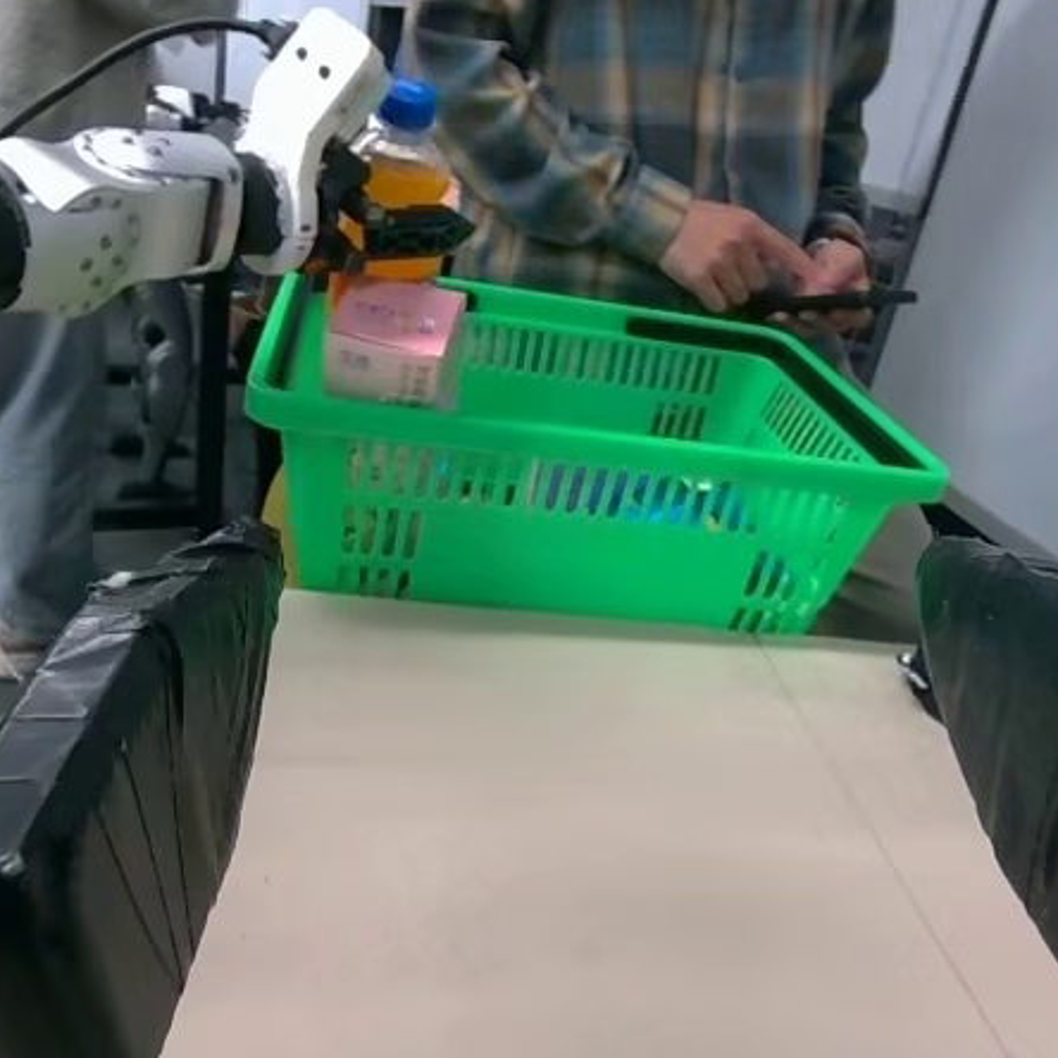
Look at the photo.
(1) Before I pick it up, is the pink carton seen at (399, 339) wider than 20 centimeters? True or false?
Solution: False
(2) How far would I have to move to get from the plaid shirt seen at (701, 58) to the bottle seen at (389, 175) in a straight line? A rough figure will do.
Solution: 51 centimeters
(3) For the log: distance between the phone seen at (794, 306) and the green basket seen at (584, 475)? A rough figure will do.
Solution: 40 centimeters
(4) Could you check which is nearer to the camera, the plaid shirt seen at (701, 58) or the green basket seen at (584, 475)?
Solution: The green basket
